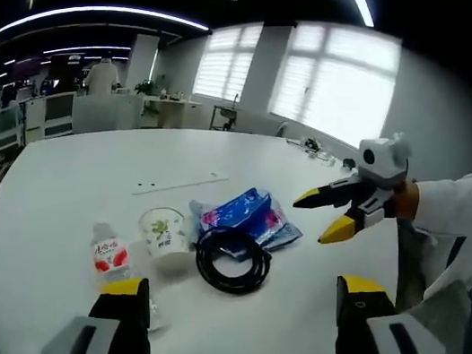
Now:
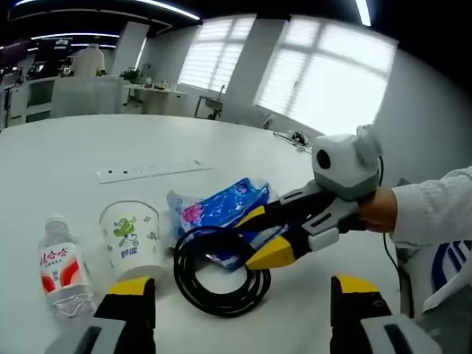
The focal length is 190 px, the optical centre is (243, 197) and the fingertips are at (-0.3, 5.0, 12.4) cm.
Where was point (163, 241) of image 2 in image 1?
[188, 238]
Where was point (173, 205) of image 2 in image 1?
[195, 211]
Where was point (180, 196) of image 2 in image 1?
[200, 204]
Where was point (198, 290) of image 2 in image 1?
[214, 273]
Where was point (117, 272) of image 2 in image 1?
[154, 259]
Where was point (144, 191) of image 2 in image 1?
[170, 200]
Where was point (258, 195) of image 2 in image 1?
[262, 202]
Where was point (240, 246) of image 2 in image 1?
[247, 242]
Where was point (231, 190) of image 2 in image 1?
[242, 198]
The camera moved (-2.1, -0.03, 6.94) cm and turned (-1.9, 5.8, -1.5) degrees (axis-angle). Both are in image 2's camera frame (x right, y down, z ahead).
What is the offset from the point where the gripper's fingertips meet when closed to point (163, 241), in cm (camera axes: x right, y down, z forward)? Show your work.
In image 1: (188, 238)
Lens distortion: small
Without the rotation = (188, 238) rotated by (1.9, -5.8, 1.5) degrees = (166, 231)
Parallax in y = 231 - 241 = -10 px
Pixels from centre = 231 - 197 = 34 px
Depth = (focal length · move down - pixels from centre · move ahead) / parallax = (190 · (-0.03) - 34 · 6.94) / (-10) = (-5.7 - 235.96) / (-10) = -241.66 / (-10) = 24.2 cm
Right of the camera ≈ -11.0 cm
Down from the camera ≈ 6.2 cm
Offset = (right, down, depth) - fingertips = (-11.0, 6.2, 24.2) - (-0.3, 5.0, 12.4) = (-10.7, 1.2, 11.8) cm
Would the fingertips close on that exact spot? no
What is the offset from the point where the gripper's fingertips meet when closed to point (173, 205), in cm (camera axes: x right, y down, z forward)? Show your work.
In image 1: (195, 211)
Lens distortion: small
Without the rotation = (195, 211) rotated by (1.9, -5.8, 1.5) degrees = (174, 203)
Parallax in y = 203 - 205 = -2 px, too small to triangulate
Estimated depth ≈ 26.3 cm
Right of the camera ≈ -10.1 cm
Down from the camera ≈ 1.2 cm
Offset = (right, down, depth) - fingertips = (-10.1, 1.2, 26.3) - (-0.3, 5.0, 12.4) = (-9.8, -3.8, 13.9) cm
Would the fingertips close on that exact spot? no
